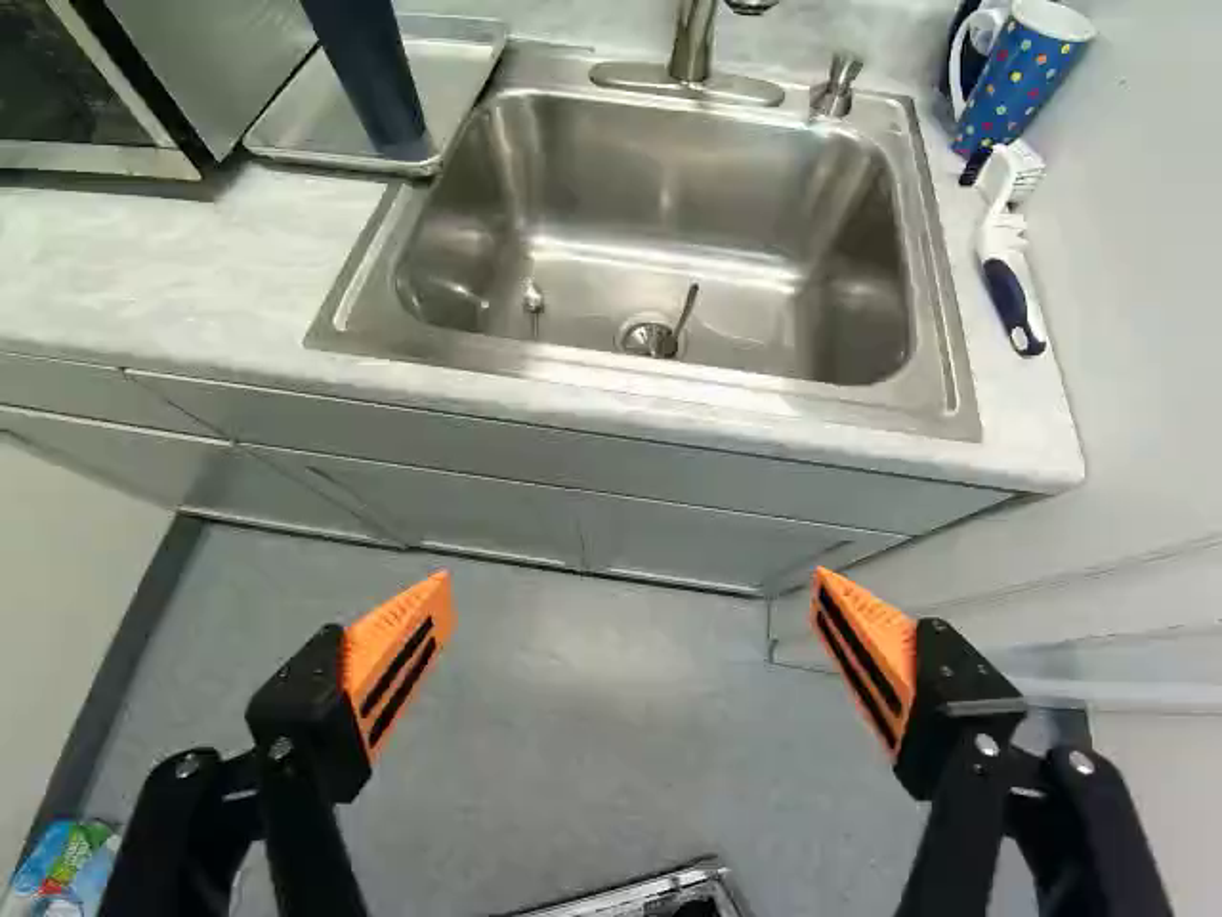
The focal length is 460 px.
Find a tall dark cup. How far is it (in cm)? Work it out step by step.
Position in the image: (369, 73)
Edge pixels: (343, 88), (406, 59)
Apparent span = √((406 - 343)² + (88 - 59)²) = 69 px
True span ≈ 6.7 cm
Depth = focal length · true span / apparent span = 460 · 6.7 / 69 = 44.7 cm
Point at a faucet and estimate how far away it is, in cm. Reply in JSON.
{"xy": [692, 42], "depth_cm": 50.9}
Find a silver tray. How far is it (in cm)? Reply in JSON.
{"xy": [306, 127], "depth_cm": 48.7}
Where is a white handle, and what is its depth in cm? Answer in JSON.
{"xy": [957, 63], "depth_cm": 48.6}
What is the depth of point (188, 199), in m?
0.465
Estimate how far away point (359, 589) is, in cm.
101.9
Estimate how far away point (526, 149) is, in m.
0.598
